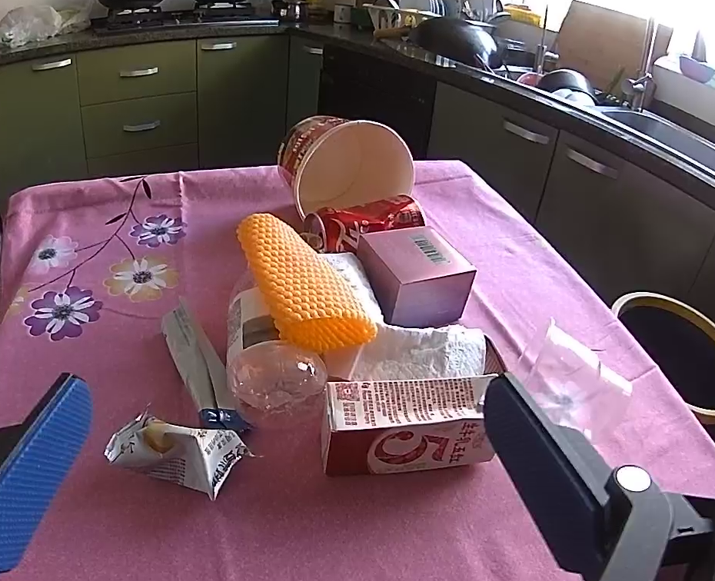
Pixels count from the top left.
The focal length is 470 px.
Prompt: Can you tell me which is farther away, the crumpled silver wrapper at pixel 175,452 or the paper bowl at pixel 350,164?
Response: the paper bowl

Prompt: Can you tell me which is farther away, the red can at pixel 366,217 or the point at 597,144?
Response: the point at 597,144

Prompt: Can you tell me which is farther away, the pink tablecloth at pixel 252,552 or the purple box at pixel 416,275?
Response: the purple box

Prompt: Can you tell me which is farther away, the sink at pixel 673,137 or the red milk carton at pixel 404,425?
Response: the sink

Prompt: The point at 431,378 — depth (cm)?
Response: 30.1 centimeters

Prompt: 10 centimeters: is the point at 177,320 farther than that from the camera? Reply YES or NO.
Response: YES

